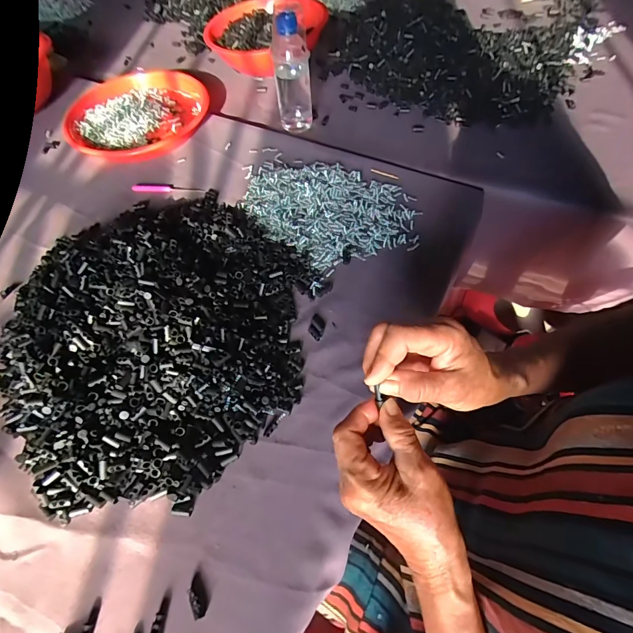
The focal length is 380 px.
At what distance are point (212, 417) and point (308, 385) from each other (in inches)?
4.23

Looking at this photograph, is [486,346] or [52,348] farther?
[486,346]

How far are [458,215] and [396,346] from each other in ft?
1.196

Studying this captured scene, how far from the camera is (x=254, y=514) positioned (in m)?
0.359

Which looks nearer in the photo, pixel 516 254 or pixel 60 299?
pixel 60 299

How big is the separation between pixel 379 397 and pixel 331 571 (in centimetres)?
17.6

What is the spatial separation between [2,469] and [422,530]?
40.9 centimetres

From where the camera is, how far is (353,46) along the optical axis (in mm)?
797

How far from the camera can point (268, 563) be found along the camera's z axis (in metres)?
0.339

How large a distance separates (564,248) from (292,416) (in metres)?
0.526

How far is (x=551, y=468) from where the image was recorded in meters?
0.270

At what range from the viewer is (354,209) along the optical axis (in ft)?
1.836

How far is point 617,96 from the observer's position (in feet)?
2.196

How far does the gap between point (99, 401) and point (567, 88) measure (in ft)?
2.973

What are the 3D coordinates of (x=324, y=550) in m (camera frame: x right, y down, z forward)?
(0.007, 0.212, 0.343)

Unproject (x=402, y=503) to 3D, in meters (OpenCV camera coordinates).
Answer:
(0.055, 0.120, 0.244)

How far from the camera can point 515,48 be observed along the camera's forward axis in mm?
743

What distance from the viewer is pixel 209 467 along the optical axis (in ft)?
1.221

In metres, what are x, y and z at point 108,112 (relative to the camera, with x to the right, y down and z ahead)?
(-0.384, -0.375, 0.699)

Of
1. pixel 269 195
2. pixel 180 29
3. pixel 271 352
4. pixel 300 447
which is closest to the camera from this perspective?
pixel 300 447

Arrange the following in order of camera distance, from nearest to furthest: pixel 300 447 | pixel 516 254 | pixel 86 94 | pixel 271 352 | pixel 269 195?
pixel 300 447
pixel 271 352
pixel 269 195
pixel 516 254
pixel 86 94

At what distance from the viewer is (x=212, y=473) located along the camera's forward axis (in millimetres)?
370

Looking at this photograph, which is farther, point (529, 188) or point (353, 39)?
point (353, 39)
